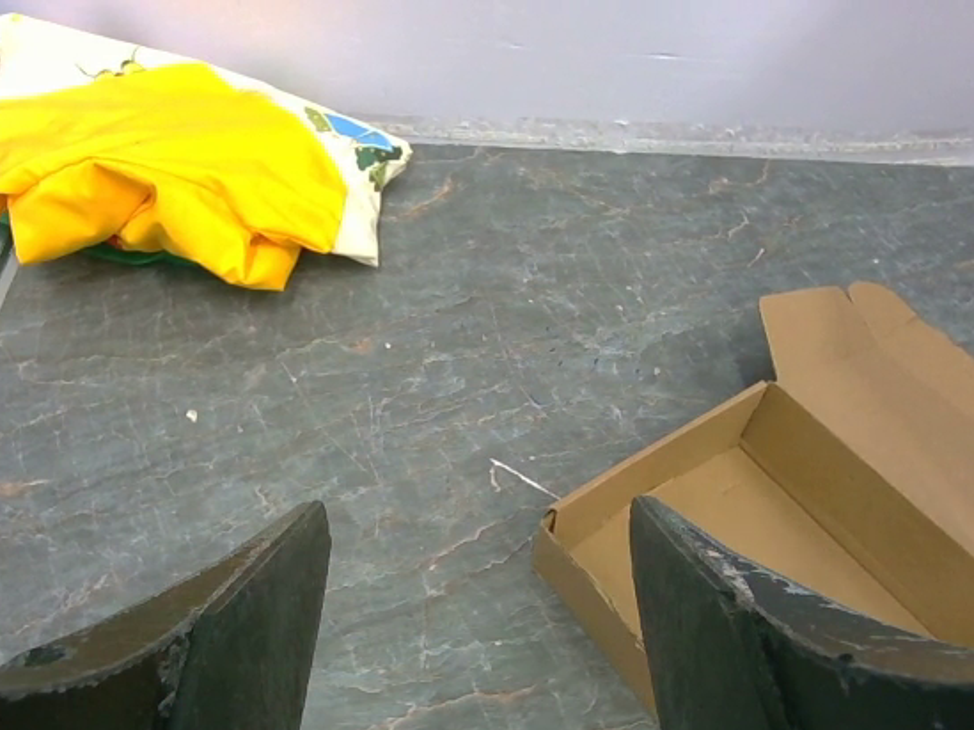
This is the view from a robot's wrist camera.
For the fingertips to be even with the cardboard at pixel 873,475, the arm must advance 158 millimeters.
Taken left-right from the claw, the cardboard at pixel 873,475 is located 239 millimeters right.
